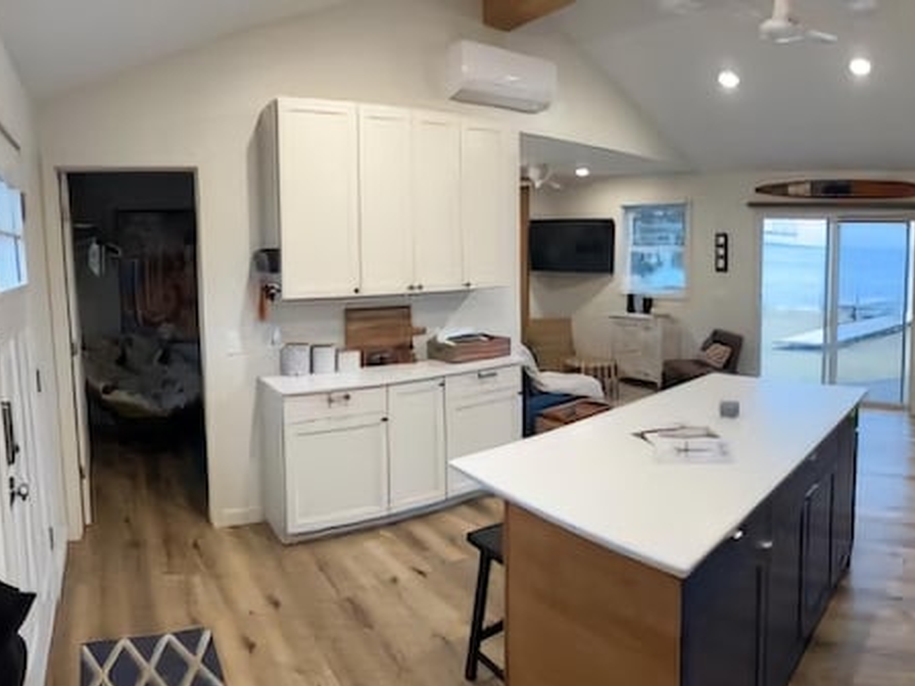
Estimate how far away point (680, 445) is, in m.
2.844
